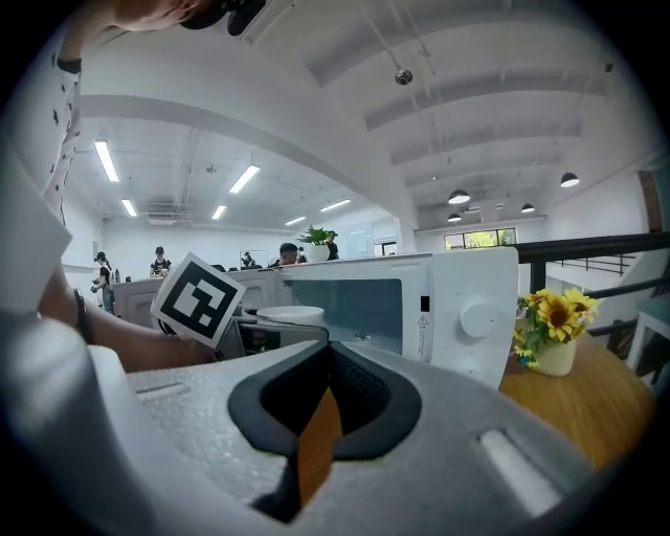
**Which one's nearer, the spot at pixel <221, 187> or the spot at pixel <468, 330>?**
spot at pixel <468, 330>

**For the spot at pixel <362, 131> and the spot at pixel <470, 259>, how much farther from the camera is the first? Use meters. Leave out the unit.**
2.27

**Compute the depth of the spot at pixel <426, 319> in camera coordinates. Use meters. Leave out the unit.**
0.20

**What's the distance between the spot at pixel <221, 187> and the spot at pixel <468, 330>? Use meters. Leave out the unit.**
5.04

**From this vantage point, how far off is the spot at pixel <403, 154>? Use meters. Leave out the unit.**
3.17

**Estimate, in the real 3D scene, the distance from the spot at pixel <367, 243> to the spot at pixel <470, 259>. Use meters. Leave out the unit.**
4.92

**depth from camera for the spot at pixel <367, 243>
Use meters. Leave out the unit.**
4.92

